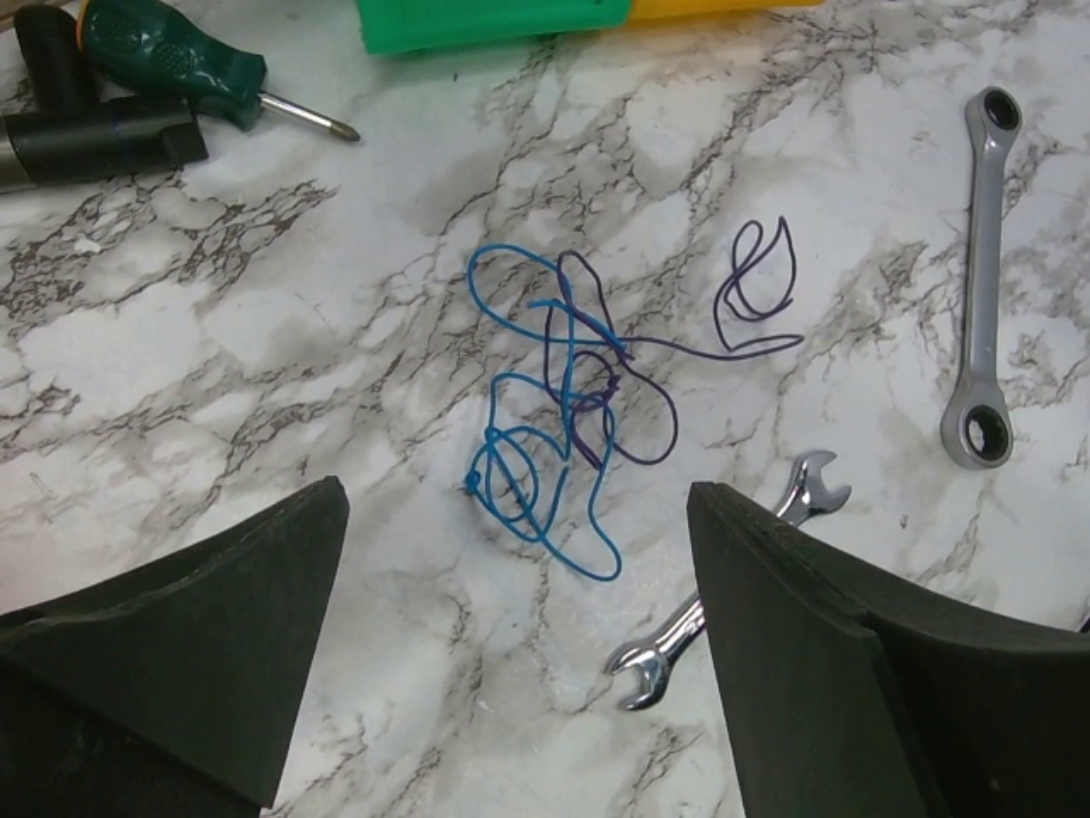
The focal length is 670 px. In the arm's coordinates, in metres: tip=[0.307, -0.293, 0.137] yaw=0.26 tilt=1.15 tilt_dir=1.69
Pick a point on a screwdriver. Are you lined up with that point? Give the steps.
Screwdriver: at (142, 43)
Where the gripper would land, going straight down: (447, 538)
Offset right in the picture ≈ -0.118 m
Offset up in the picture ≈ 0.167 m
Picture right, in the arm's axes = (cos(yaw), sin(yaw)) = (cos(0.26), sin(0.26)) = (0.966, 0.257)
Picture up, in the arm's axes = (-sin(yaw), cos(yaw)) = (-0.257, 0.966)
Move = offset right * picture right + offset up * picture up = -0.118 * (0.966, 0.257) + 0.167 * (-0.257, 0.966) = (-0.157, 0.131) m
Target = tip + move = (0.307, -0.293) + (-0.157, 0.131) = (0.150, -0.162) m
Length of the move = sqrt((-0.157)^2 + 0.131^2) = 0.204 m
Lined up (within 0.02 m)? 0.204 >= 0.02, so no
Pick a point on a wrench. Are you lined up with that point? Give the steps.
Wrench: at (975, 430)
Where the gripper would land, going straight down: (447, 538)
Offset right in the picture ≈ 0.265 m
Offset up in the picture ≈ 0.057 m
Picture right, in the arm's axes = (cos(yaw), sin(yaw)) = (cos(0.26), sin(0.26)) = (0.966, 0.257)
Picture up, in the arm's axes = (-sin(yaw), cos(yaw)) = (-0.257, 0.966)
Move = offset right * picture right + offset up * picture up = 0.265 * (0.966, 0.257) + 0.057 * (-0.257, 0.966) = (0.241, 0.123) m
Target = tip + move = (0.307, -0.293) + (0.241, 0.123) = (0.548, -0.170) m
Length of the move = sqrt(0.241^2 + 0.123^2) = 0.271 m
Lined up (within 0.02 m)? 0.271 >= 0.02, so no
